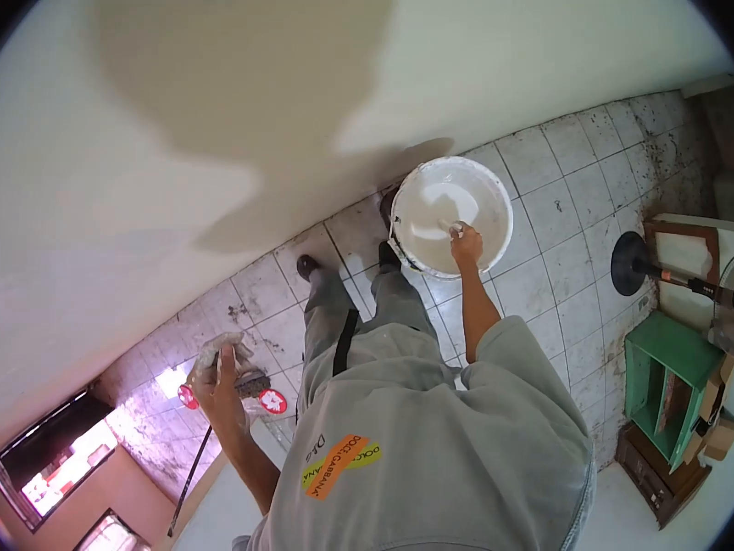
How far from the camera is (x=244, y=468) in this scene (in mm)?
254

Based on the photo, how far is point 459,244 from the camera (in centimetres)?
60.6

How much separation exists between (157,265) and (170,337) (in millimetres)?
1315

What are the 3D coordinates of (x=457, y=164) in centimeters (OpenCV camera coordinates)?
(21.5, -26.6, 60.9)

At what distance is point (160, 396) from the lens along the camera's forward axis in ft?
5.79

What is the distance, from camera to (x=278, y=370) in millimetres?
1521

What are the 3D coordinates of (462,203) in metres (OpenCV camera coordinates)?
(0.270, -0.205, 0.751)

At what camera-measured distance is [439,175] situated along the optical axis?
0.64m

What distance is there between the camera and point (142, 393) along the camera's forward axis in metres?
1.89

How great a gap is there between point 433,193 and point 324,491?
72.1 cm

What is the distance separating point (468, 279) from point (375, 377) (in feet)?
0.93

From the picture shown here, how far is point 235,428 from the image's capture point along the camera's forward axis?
246mm

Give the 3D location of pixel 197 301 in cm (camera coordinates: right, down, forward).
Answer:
(-105.0, 15.2, 151.4)

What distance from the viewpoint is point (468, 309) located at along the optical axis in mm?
473

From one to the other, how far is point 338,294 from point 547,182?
3.778ft

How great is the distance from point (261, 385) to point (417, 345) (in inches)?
55.49

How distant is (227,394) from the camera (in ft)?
0.81

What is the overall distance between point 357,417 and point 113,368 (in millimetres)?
2985
